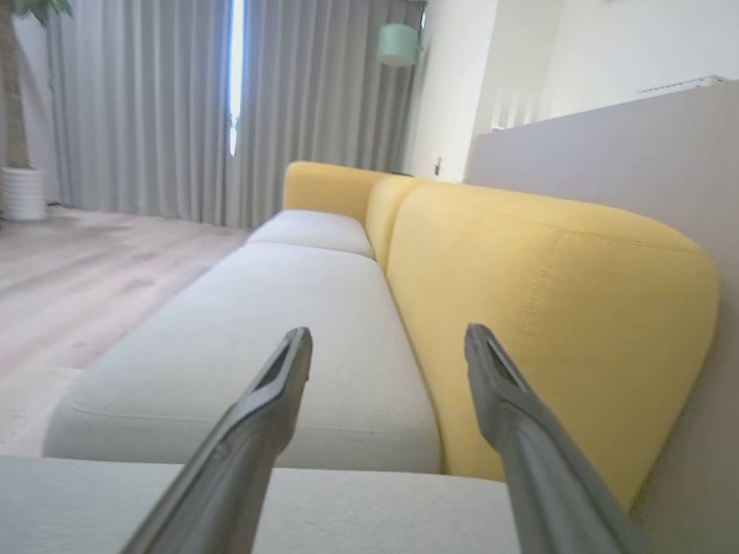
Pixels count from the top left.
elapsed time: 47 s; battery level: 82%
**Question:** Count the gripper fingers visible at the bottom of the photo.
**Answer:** Two

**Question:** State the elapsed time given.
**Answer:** The elapsed time is 47 s.

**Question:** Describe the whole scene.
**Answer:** The view looks along a sofa with light grey seats and a yellow back, with two grey gripper fingers in the foreground. Behind it, grey curtains hang almost closed with a bright gap between them. A plant in a white pot stands on the pale wooden floor at the left, and a pale green lampshade is near the wall.

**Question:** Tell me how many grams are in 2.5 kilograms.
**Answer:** There are 2,500 grams in 2.5 kilograms.

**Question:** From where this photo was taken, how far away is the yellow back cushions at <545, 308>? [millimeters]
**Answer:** 450 mm

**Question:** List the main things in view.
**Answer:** Sofa, curtains, potted plant, green lamp, wooden floor, gripper fingers

